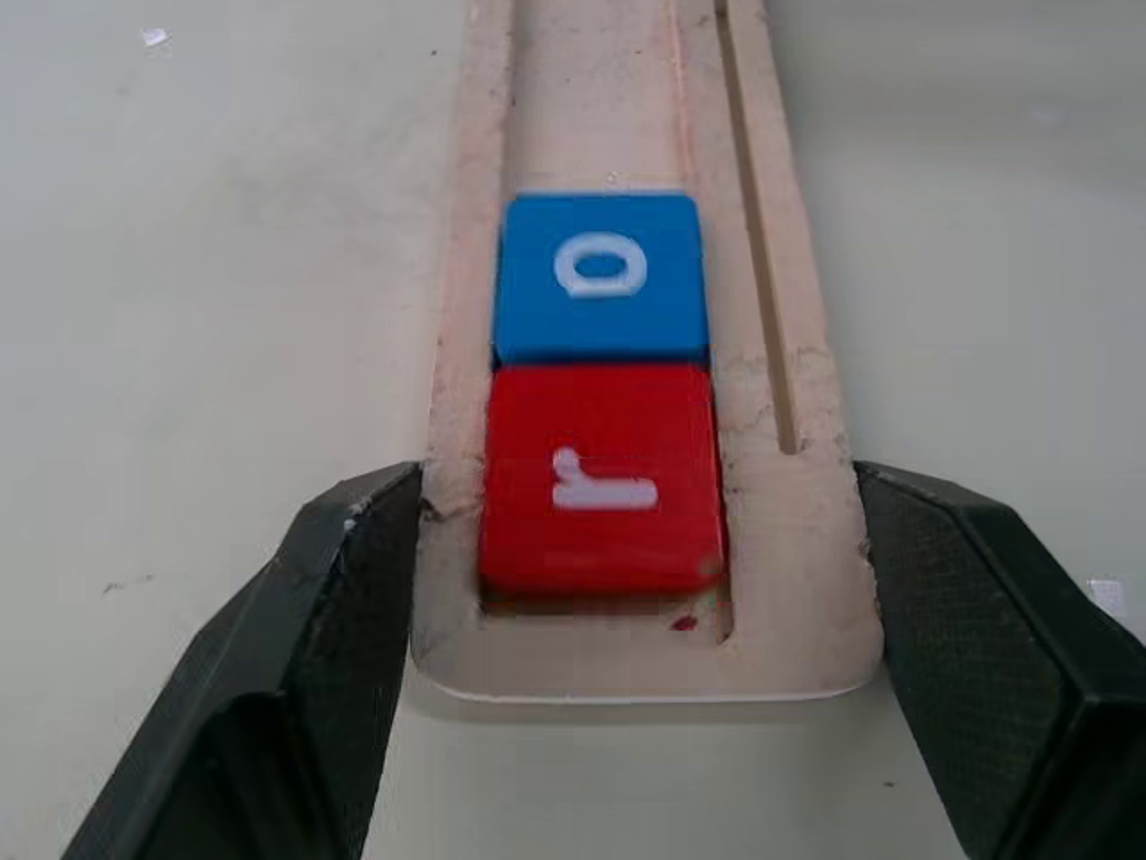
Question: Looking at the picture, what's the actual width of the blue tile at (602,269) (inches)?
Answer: 1.2

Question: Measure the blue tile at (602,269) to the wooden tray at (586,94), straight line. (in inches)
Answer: 1.8

